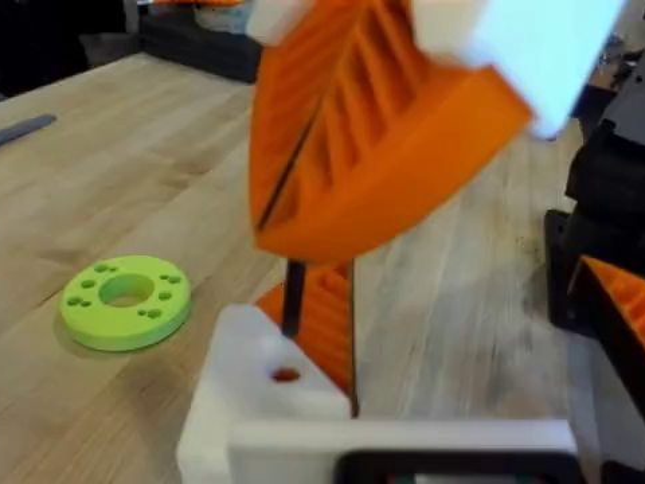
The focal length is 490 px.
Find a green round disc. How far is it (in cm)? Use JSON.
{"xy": [126, 296], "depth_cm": 38.0}
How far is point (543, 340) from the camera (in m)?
0.41
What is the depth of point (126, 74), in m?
0.77
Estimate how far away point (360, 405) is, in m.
0.33
